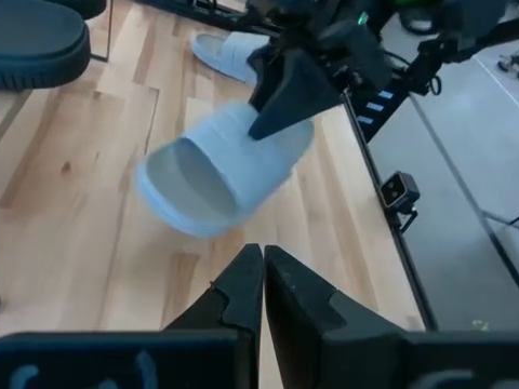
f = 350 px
Q: Along the tool's pointing axis, how far past the tip is the black slide at <8, 44> (centimetres)?
A: 15.4 centimetres
Q: what sideways move puts the gripper in line with the black slide at <8, 44> (centimetres)?
A: left 15.9 centimetres
Q: Tell me whether the black slide at <8, 44> is above or below the gripper axis in the wrist view, and how far. I need it in centimetres.
A: up 7.2 centimetres
